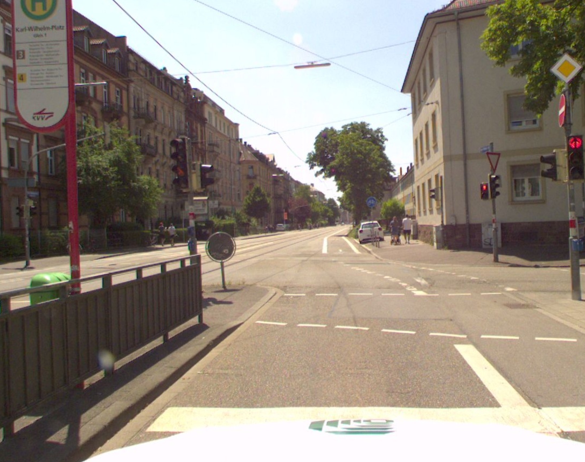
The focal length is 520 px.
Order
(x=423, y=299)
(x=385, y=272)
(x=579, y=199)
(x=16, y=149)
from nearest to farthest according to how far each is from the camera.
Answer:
1. (x=423, y=299)
2. (x=385, y=272)
3. (x=579, y=199)
4. (x=16, y=149)

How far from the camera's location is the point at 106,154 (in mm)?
38269

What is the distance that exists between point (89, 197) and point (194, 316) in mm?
32473

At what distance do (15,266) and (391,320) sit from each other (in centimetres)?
2367

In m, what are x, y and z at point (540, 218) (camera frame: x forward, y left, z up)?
(20.83, -10.42, 0.49)

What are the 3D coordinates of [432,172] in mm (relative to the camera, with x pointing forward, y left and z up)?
(26071, -7273, 2961)

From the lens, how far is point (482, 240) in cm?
2168

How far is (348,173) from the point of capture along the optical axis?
52639 mm

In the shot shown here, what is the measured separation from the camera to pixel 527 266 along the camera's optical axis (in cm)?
1619

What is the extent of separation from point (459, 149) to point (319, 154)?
38835 millimetres

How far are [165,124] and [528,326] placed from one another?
196ft

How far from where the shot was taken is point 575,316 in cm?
772

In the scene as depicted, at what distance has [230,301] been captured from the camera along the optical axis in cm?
1032

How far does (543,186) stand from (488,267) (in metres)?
6.92

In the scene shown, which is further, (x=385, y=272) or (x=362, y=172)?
(x=362, y=172)

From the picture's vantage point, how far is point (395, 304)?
953cm

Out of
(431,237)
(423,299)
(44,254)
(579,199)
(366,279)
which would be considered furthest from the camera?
(44,254)

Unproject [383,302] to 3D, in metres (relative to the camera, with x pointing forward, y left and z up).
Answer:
(9.76, -1.76, -1.33)

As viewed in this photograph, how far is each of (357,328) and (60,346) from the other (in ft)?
13.7

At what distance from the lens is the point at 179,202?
65106 millimetres

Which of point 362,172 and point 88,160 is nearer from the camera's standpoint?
point 88,160

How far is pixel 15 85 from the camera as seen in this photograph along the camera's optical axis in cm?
491
